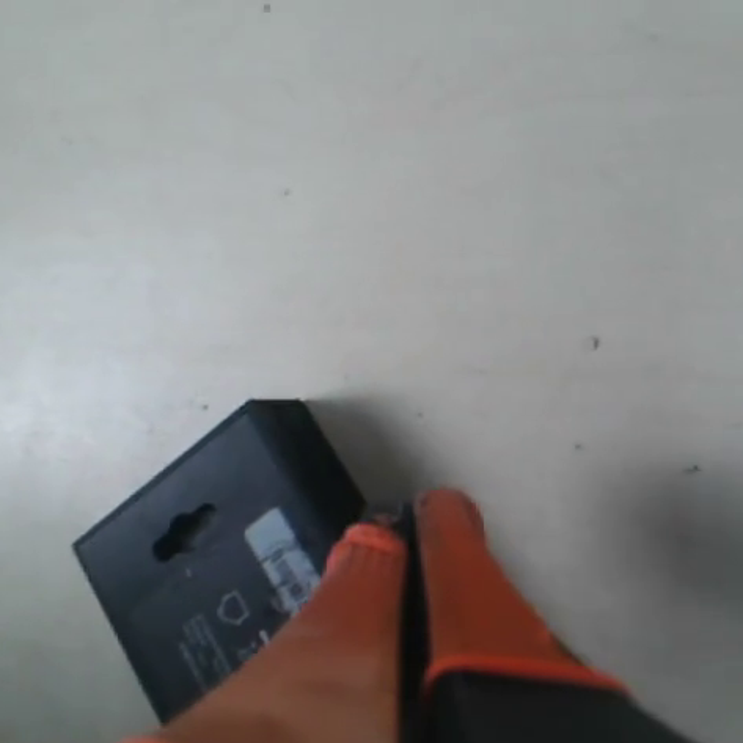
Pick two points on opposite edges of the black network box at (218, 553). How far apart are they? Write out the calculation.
Physical size ≈ 5.6 cm
Edge pixels: (117, 636), (337, 458)
Apparent size = √((337 - 117)² + (636 - 458)²) = 283 px
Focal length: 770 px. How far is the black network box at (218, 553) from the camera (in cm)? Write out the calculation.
Depth = focal length · physical size / apparent size = 770 · 5.6 / 283 = 15.2 cm
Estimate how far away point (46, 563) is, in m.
0.194
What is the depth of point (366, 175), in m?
0.173
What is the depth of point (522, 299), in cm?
16.0
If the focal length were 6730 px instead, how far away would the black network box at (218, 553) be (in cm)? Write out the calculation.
Depth = focal length · physical size / apparent size = 6730 · 5.6 / 283 = 133.2 cm
